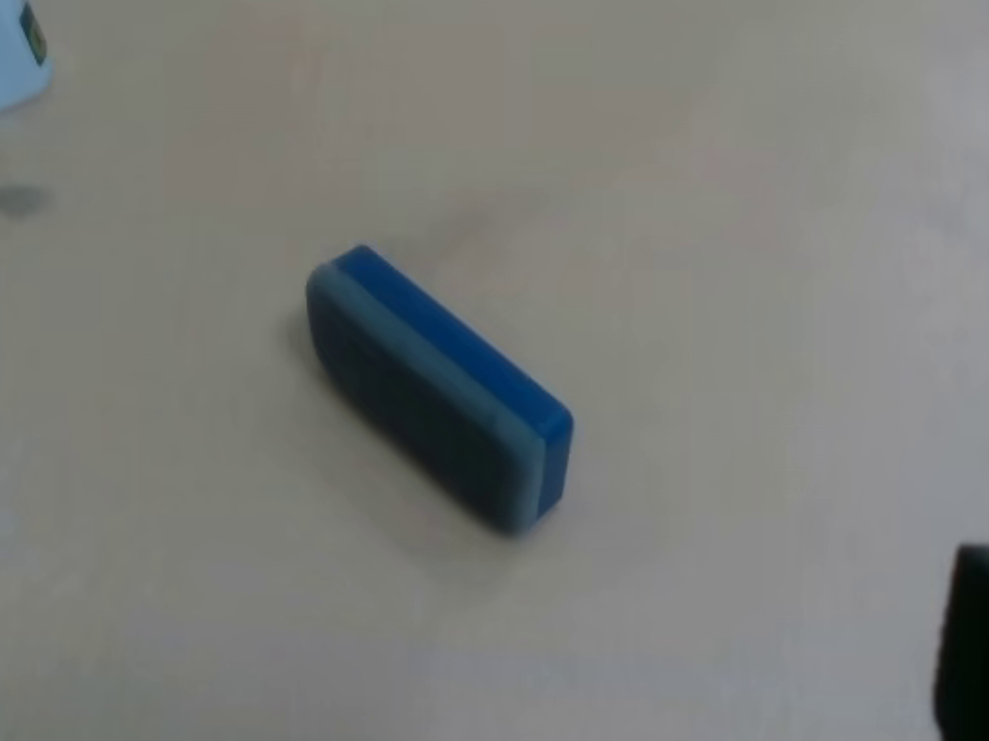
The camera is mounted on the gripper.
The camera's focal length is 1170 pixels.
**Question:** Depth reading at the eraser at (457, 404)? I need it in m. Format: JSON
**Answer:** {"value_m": 0.376}

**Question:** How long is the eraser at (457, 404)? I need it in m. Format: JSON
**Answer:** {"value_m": 0.113}

